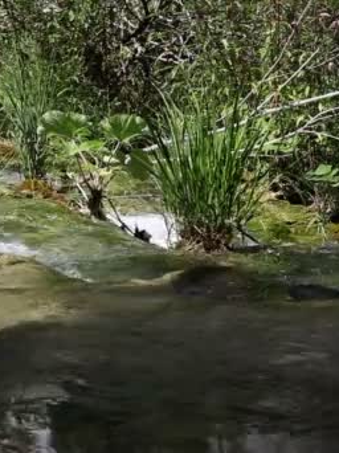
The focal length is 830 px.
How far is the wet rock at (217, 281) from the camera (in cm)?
359.0
